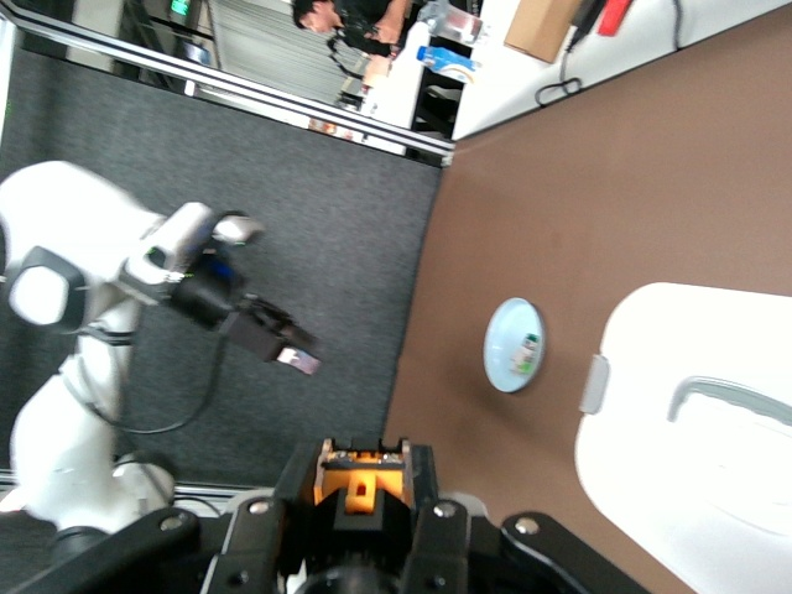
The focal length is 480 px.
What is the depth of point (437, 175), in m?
1.550
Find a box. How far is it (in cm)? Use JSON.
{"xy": [542, 21], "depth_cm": 97.7}
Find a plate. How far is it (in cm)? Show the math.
Pixel: (515, 331)
Edge pixels: (514, 298), (514, 390)
Size in the image = 390 - 298 = 92 px
Actual size ≈ 18.1 cm
Distance from the camera = focal length · actual size / size in the image = 480 · 18.1 / 92 = 94.4 cm
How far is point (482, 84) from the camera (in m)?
1.360
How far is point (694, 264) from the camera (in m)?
0.605
